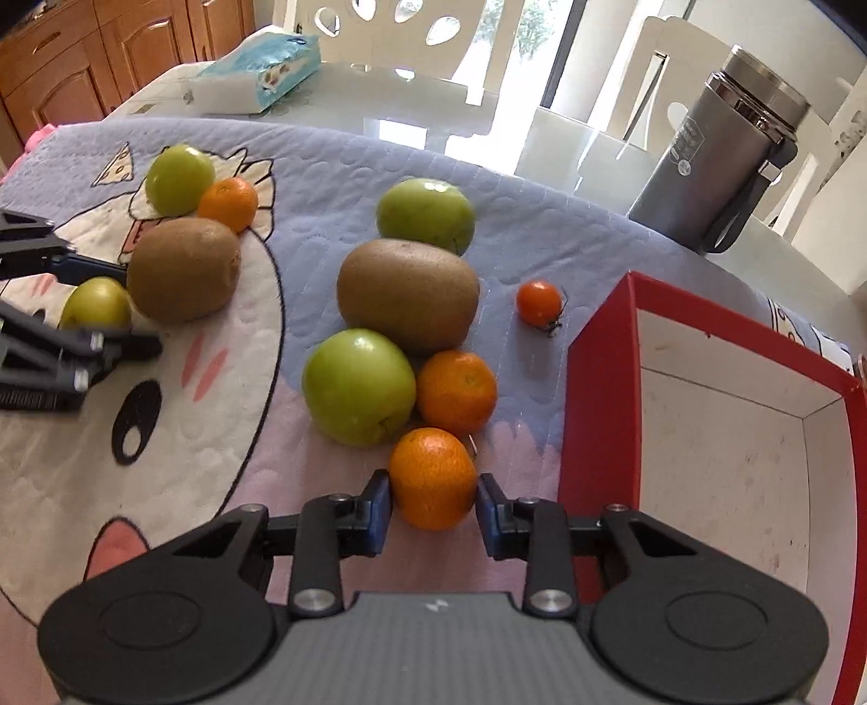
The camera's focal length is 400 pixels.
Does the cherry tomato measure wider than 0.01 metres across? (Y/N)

Y

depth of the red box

0.20 metres

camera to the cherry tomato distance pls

0.20 metres

